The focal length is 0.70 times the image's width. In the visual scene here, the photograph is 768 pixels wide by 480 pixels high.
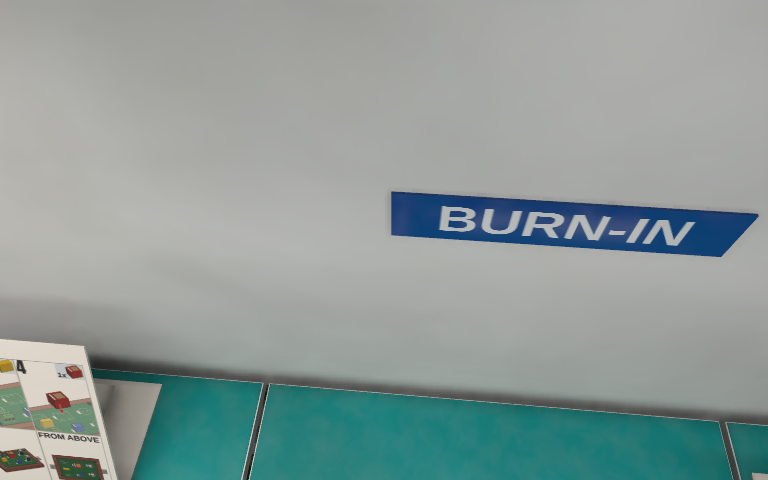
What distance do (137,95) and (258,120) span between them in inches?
3.94

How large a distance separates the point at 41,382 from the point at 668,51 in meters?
0.85

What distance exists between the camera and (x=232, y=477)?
0.89 metres

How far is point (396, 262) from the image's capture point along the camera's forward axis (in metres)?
0.63

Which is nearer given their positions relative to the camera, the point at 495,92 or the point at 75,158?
the point at 495,92

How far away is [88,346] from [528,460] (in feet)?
2.54

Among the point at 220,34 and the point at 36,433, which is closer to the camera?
the point at 220,34

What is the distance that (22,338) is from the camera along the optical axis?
94.7 cm

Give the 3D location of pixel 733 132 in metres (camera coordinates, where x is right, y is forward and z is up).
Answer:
(0.274, 0.427, 0.084)

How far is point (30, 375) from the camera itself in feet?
2.51

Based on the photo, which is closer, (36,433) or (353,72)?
(353,72)

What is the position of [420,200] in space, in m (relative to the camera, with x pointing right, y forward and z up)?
(0.035, 0.527, 0.038)

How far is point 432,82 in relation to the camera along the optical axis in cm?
41.3

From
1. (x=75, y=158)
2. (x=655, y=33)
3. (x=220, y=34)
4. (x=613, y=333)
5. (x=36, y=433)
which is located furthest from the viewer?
(x=36, y=433)

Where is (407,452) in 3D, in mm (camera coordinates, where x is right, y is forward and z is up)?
(39, 905, -353)

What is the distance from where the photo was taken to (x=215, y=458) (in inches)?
35.58

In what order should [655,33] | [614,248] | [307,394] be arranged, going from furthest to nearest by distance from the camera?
1. [307,394]
2. [614,248]
3. [655,33]

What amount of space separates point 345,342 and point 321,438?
0.20 meters

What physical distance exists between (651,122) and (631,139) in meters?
0.02

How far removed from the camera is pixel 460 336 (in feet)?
2.56

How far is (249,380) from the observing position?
102.2 centimetres

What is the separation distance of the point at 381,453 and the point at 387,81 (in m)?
0.68

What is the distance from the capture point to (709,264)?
22.73 inches
